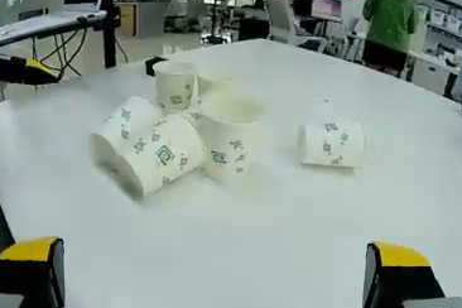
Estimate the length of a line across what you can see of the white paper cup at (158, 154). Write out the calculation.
True size ~ 6.0 cm
Edges: (143, 132), (175, 179)
Size in the image = sqrt((175 - 143)**2 + (179 - 132)**2) = 57 px
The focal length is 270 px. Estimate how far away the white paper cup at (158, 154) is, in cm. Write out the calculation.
Distance = focal length * true size / size in the image = 270 * 6.0 / 57 = 28.4 cm
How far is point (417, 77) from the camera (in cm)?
210.0
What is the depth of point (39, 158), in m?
0.307
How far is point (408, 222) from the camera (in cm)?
24.2
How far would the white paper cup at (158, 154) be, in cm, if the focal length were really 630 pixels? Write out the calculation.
Distance = focal length * true size / size in the image = 630 * 6.0 / 57 = 66.3 cm
